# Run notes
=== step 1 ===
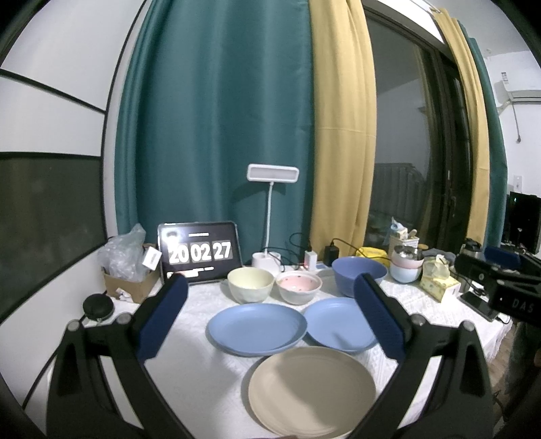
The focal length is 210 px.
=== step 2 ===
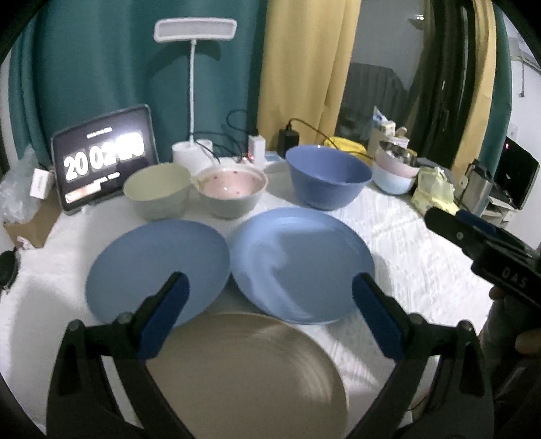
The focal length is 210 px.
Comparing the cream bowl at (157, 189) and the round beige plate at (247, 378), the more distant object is the cream bowl.
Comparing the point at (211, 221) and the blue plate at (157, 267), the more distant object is the point at (211, 221).
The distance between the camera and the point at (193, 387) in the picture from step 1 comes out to 229 millimeters.
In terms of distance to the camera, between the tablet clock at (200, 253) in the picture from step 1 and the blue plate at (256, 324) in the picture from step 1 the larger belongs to the tablet clock.
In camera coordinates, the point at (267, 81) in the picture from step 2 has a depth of 394 millimeters.
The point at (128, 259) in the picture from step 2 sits 239 millimeters from the camera.
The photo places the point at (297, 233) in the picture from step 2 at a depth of 319 millimeters.
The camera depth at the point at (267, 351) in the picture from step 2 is 180 millimeters.
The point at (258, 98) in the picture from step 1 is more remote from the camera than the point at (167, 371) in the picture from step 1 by 329 millimeters.
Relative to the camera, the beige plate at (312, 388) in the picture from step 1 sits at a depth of 243 millimeters.
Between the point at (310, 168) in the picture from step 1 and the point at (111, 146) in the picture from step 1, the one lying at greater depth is the point at (310, 168) in the picture from step 1.
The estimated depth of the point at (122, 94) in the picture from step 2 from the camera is 329 millimeters.
